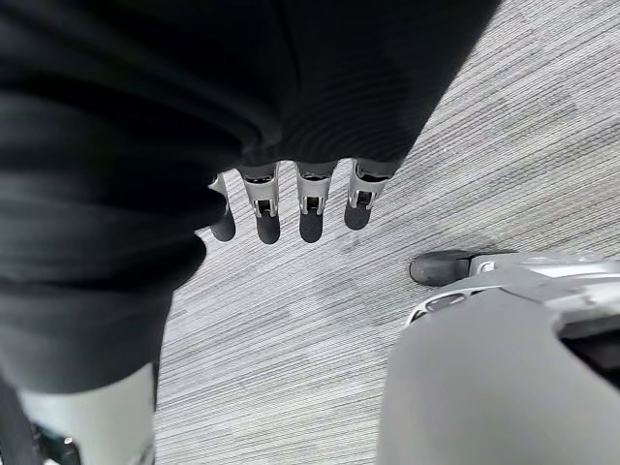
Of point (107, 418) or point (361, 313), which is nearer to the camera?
point (107, 418)

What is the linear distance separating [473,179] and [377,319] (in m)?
0.321

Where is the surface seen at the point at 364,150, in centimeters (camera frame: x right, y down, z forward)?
(2.1, -2.9, 9.3)

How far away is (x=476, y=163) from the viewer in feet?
1.793

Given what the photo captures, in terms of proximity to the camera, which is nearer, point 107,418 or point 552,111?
point 107,418

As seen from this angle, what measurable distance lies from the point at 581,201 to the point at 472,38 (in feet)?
2.063

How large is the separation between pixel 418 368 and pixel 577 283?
0.093 metres

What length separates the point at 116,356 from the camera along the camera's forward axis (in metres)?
0.064

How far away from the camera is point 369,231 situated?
61.8cm

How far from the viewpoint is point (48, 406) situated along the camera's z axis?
0.061 metres

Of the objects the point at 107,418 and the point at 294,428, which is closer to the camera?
the point at 107,418

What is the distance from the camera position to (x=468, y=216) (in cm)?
56.0

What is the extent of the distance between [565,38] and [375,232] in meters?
0.439

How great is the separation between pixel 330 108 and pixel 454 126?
58.8 cm

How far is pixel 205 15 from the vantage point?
0.047 meters

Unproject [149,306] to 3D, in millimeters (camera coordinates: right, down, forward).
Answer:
(-30, 12, 64)

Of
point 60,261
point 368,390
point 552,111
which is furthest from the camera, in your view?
point 368,390

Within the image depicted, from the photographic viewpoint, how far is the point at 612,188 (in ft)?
1.609

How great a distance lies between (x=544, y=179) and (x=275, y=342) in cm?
61.5

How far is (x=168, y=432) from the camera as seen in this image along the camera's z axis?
88.8 cm

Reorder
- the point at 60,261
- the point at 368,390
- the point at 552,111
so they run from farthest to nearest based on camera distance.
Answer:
the point at 368,390, the point at 552,111, the point at 60,261

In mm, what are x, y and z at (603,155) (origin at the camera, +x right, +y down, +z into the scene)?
(502, -149, 492)

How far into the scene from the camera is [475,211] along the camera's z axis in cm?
55.5
